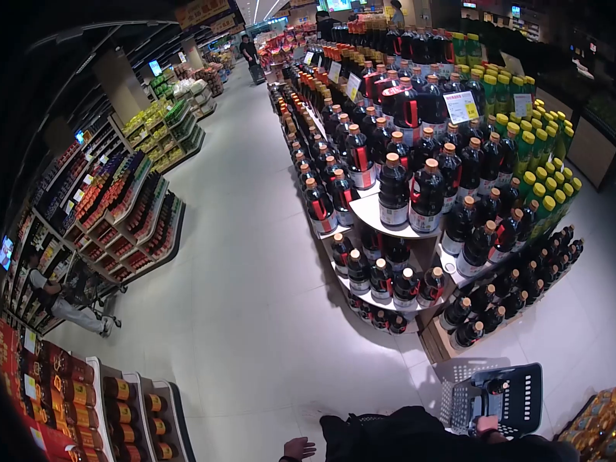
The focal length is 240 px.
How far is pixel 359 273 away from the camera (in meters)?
0.900

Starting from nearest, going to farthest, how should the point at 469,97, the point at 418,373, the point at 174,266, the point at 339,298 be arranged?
the point at 469,97, the point at 418,373, the point at 339,298, the point at 174,266

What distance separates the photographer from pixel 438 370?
1.123 metres

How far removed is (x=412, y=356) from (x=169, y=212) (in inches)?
106.10

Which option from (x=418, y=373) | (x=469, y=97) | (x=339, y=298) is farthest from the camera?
(x=339, y=298)

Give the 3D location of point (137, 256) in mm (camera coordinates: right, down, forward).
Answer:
(-1835, 246, 2034)

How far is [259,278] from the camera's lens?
1828 mm

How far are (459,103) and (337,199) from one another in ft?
1.896

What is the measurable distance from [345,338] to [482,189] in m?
1.229

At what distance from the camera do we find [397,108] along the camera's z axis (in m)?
0.648

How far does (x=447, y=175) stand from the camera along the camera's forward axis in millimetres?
615

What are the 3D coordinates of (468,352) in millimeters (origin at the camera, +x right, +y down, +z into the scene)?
(987, 768, 1084)

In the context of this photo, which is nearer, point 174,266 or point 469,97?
point 469,97

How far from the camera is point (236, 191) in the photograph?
248.6 cm

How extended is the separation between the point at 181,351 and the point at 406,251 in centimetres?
190.8

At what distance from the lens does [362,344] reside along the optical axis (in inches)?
54.59

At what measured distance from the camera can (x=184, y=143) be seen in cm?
334.3

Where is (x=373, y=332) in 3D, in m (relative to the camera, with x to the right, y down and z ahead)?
(0.408, 0.651, 1.382)

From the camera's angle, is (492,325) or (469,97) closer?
(469,97)

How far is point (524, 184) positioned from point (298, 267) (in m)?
1.586

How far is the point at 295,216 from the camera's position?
6.715 ft

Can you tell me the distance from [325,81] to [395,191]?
91.9 centimetres

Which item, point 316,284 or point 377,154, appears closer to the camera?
point 377,154
